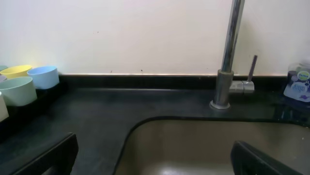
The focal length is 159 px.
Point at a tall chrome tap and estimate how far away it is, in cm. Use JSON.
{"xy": [227, 58], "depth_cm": 35.8}
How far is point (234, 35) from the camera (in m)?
0.334
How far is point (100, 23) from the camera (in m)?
0.442
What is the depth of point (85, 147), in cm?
30.9
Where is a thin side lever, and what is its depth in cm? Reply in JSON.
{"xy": [253, 68], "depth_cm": 37.8}
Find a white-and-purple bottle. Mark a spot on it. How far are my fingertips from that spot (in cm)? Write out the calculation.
Where the fingertips would meet: pixel (155, 145), depth ≈ 9.7 cm
White-and-purple bottle: pixel (299, 85), depth ≈ 39.3 cm
Forward = object depth − fingertip depth = 39.3 − 9.7 = 29.6 cm
Right of the fingertips ≈ 36.2 cm
Down from the fingertips ≈ -4.4 cm
Distance = √(forward² + right² + down²) = √(29.6² + 36.2² + (-4.4)²) = 47.0 cm
